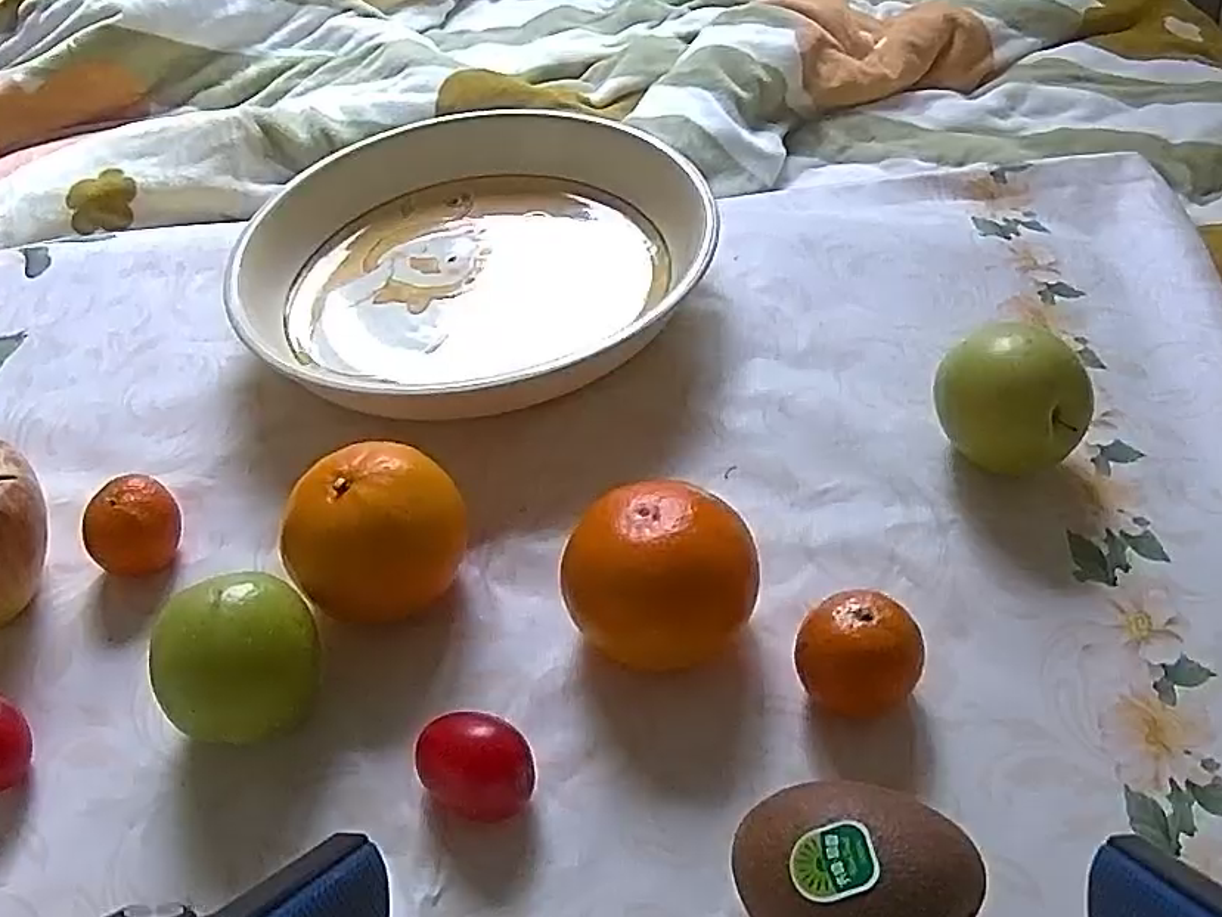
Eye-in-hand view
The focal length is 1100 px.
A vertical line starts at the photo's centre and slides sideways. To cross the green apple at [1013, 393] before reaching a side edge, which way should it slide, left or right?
right
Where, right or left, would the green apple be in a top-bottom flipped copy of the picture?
right
